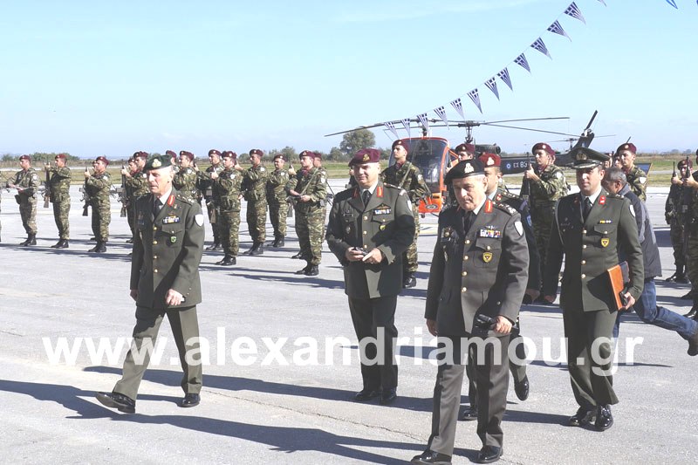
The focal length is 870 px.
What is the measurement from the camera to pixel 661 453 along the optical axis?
5469mm

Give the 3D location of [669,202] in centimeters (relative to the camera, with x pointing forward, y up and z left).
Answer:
(1382, 47, -507)

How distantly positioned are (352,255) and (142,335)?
169cm

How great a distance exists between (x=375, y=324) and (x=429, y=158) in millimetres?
17542

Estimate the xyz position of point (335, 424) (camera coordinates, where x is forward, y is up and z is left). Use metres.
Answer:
(6.16, -1.35, 0.10)

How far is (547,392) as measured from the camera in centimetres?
700

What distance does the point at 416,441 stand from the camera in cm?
575

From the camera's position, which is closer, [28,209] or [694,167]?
[28,209]

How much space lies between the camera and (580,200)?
629 cm

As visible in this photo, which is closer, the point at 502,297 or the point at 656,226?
the point at 502,297

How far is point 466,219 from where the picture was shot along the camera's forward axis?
17.9 ft

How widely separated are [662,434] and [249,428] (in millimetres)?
2797

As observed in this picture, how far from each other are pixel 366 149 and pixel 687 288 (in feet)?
25.0

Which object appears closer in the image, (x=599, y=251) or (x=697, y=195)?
(x=599, y=251)

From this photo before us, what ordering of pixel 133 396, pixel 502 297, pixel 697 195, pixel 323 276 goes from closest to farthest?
pixel 502 297, pixel 133 396, pixel 697 195, pixel 323 276

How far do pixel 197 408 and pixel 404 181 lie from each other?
685cm

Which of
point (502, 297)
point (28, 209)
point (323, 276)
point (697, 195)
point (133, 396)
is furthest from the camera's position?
point (28, 209)

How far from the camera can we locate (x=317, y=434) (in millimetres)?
5906

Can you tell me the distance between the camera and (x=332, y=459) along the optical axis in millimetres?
5398

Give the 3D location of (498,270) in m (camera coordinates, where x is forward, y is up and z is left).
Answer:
(5.41, -0.23, -0.93)

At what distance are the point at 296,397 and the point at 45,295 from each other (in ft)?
21.9

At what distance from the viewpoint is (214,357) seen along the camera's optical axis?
8.37 m

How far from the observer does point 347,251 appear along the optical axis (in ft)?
22.4
